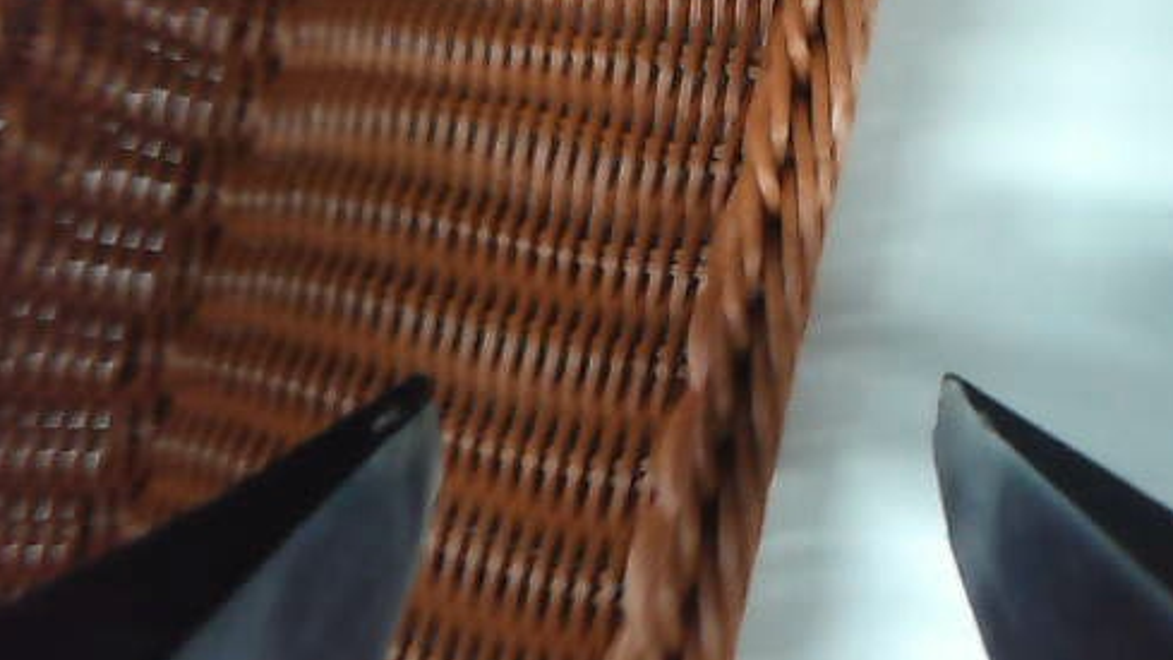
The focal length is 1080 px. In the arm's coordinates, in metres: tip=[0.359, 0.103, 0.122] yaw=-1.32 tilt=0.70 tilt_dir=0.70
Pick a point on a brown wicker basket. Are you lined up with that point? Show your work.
Brown wicker basket: pixel (420, 25)
Spot straight below the gripper: (874, 465)
Error right in the picture ≈ -0.105 m
Error up in the picture ≈ 0.104 m
Picture right, in the arm's axes = (cos(yaw), sin(yaw)) = (cos(-1.32), sin(-1.32)) = (0.248, -0.969)
Picture up, in the arm's axes = (-sin(yaw), cos(yaw)) = (0.969, 0.248)
Move = error right · picture right + error up · picture up = -0.105 · (0.248, -0.969) + 0.104 · (0.969, 0.248) = (0.075, 0.128) m
Target = tip + move = (0.359, 0.103) + (0.075, 0.128) = (0.434, 0.231) m
Distance to move = √(0.075² + 0.128²) = 0.148 m
Lined up (within 0.02 m)? 0.148 ≥ 0.02, so no
